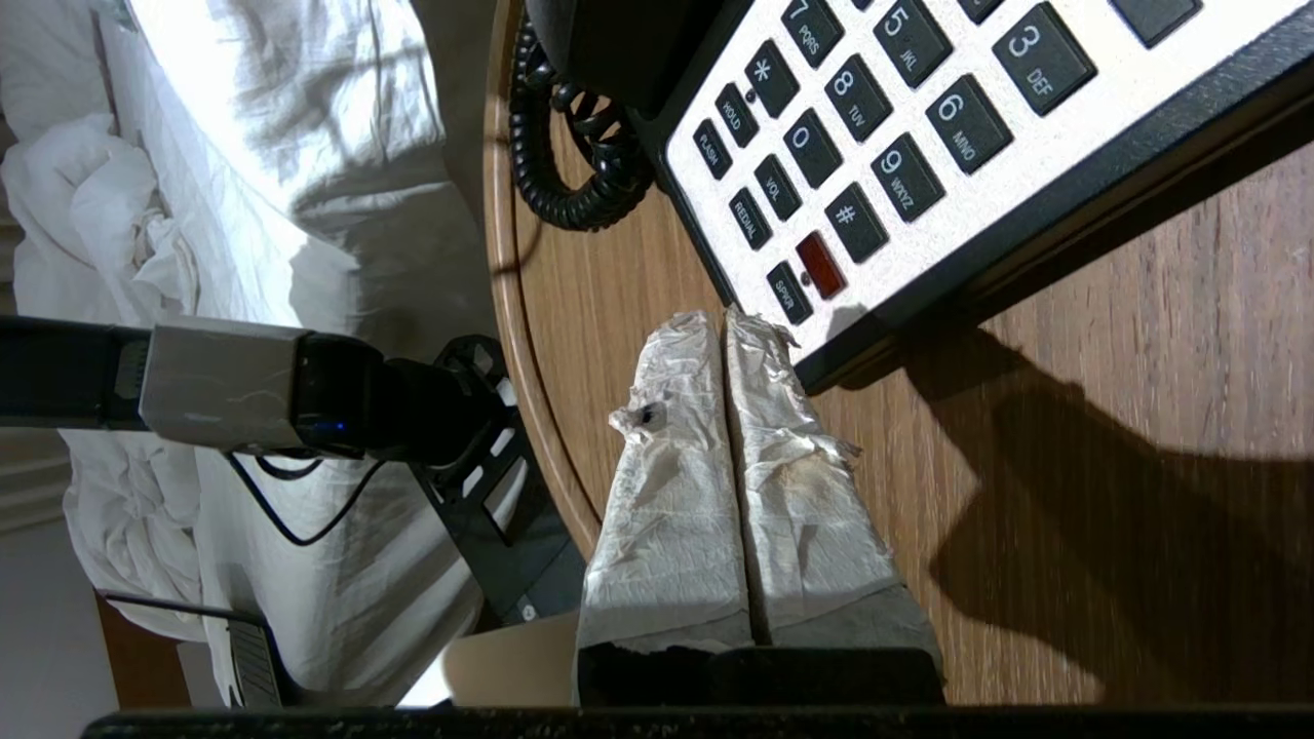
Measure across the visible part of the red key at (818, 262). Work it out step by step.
Physical size ≈ 1.5 cm
Endpoints: (805, 239), (836, 294)
Size in pixels = √((836 - 805)² + (294 - 239)²) = 63 px
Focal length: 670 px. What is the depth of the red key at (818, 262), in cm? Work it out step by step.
Depth = focal length · physical size / size in pixels = 670 · 1.5 / 63 = 16.0 cm
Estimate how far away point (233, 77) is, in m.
0.43
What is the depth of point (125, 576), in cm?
137.5
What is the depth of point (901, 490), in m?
0.19
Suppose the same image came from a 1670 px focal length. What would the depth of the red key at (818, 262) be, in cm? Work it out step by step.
Depth = focal length · physical size / size in pixels = 1670 · 1.5 / 63 = 39.8 cm
